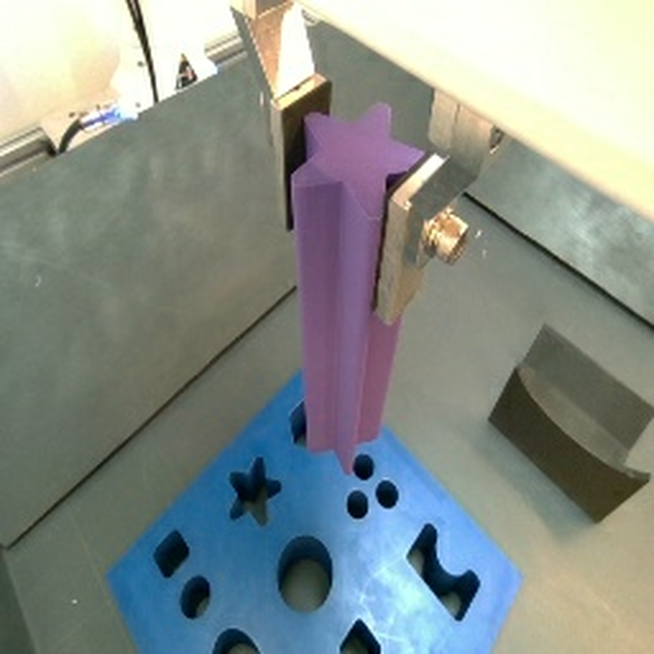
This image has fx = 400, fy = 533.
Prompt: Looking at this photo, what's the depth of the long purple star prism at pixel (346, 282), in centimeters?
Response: 15.0 centimeters

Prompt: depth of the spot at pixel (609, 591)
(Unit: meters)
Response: 0.347 meters

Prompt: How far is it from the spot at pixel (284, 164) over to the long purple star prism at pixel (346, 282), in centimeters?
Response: 4.0 centimeters

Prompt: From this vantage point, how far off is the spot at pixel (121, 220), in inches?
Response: 15.7 inches

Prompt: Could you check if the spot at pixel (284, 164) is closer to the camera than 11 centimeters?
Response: no

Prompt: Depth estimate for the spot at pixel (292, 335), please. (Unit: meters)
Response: 0.482 meters

